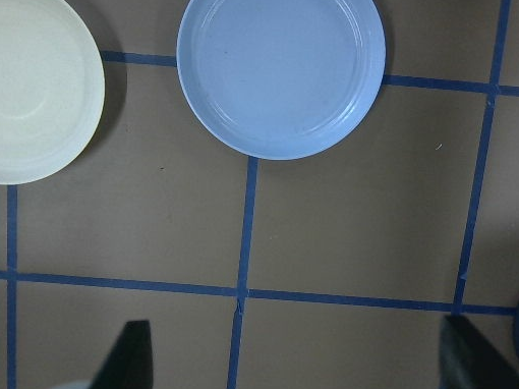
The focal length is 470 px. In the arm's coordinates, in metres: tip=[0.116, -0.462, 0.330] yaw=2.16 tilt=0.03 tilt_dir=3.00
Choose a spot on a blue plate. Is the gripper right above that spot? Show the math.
Blue plate: pixel (281, 52)
Spot straight below the gripper: (263, 183)
Offset right in the picture ≈ 0.020 m
Offset up in the picture ≈ 0.134 m
Picture right, in the arm's axes = (cos(yaw), sin(yaw)) = (cos(2.16), sin(2.16)) = (-0.556, 0.831)
Picture up, in the arm's axes = (-sin(yaw), cos(yaw)) = (-0.831, -0.556)
Move = offset right · picture right + offset up · picture up = 0.020 · (-0.556, 0.831) + 0.134 · (-0.831, -0.556) = (-0.122, -0.058) m
Target = tip + move = (0.116, -0.462) + (-0.122, -0.058) = (-0.006, -0.520) m
Distance to move = √((-0.122)² + (-0.058)²) = 0.135 m
Lined up (within 0.02 m)? 0.135 ≥ 0.02, so no
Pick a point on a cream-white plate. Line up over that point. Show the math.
Cream-white plate: pixel (5, 77)
Spot straight below the gripper: (263, 183)
Offset right in the picture ≈ -0.256 m
Offset up in the picture ≈ 0.115 m
Picture right, in the arm's axes = (cos(yaw), sin(yaw)) = (cos(2.16), sin(2.16)) = (-0.556, 0.831)
Picture up, in the arm's axes = (-sin(yaw), cos(yaw)) = (-0.831, -0.556)
Move = offset right · picture right + offset up · picture up = -0.256 · (-0.556, 0.831) + 0.115 · (-0.831, -0.556) = (0.047, -0.277) m
Target = tip + move = (0.116, -0.462) + (0.047, -0.277) = (0.163, -0.739) m
Distance to move = √(0.047² + (-0.277)²) = 0.281 m
Already lined up (within 0.02 m)? 0.281 ≥ 0.02, so no
